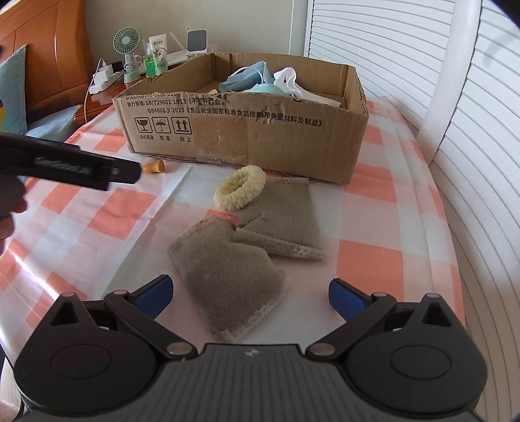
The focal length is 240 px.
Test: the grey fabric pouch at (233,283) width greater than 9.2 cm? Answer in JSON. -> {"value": false}
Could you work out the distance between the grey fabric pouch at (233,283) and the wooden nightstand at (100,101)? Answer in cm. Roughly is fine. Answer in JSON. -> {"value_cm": 74}
